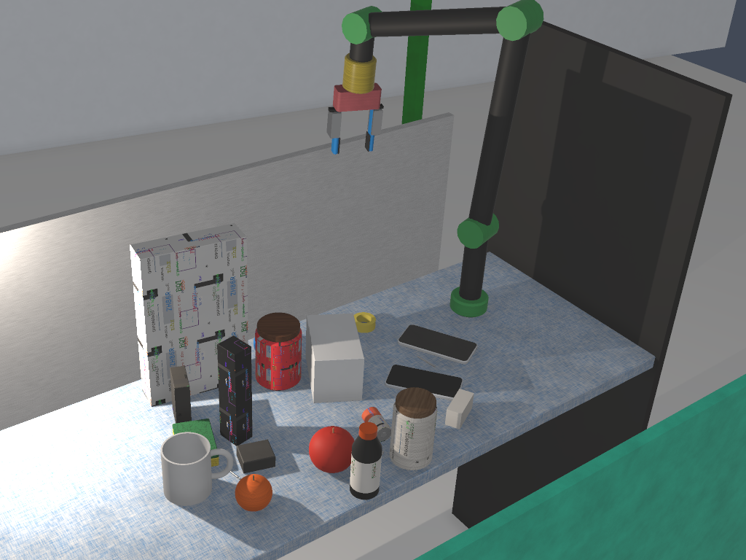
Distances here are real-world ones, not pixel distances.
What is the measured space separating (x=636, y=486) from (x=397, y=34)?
3.261ft

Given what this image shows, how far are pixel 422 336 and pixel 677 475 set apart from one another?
2.199ft

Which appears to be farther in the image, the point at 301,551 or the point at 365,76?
the point at 301,551

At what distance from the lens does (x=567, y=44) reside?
2.022m

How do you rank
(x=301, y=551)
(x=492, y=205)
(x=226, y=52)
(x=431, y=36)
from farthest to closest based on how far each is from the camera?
(x=431, y=36), (x=226, y=52), (x=301, y=551), (x=492, y=205)

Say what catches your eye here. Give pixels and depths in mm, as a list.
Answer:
- phone (423, 380): 1949 mm

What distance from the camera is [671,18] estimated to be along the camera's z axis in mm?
6282

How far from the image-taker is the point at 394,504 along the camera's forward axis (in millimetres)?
2891

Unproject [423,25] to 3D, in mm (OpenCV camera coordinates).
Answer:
(97, -487, 1925)

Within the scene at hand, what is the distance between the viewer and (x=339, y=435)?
1699mm

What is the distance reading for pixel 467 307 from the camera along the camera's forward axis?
7.028ft

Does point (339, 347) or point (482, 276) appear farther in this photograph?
point (482, 276)

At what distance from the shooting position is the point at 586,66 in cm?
199.9

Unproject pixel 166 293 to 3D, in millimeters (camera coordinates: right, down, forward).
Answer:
(-359, 23, 1742)

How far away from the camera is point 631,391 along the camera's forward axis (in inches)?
84.98

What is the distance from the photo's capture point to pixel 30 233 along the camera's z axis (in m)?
1.851

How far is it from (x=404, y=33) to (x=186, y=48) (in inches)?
122.67

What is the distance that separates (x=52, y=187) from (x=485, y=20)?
306.2cm
